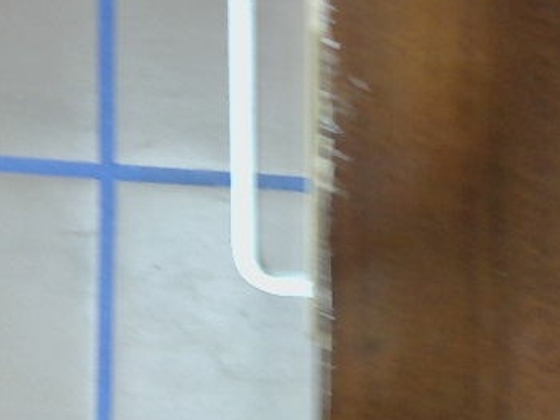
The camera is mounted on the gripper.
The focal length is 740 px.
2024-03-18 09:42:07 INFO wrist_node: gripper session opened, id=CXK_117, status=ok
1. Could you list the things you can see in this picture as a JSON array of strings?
["pale grey surface", "crossing blue lines", "white bar with a rounded corner", "brown wood-like surface", "rough pale edge"]
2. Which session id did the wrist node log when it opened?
CXK_117
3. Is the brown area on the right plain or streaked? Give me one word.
Streaked
4. Let me know the depth of the pale U-shaped handle at (248, 81). (Unit: m)
0.460
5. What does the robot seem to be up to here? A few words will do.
Unclear, perhaps reaching for a handle
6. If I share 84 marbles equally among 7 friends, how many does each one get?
Each friend gets 12 marbles.
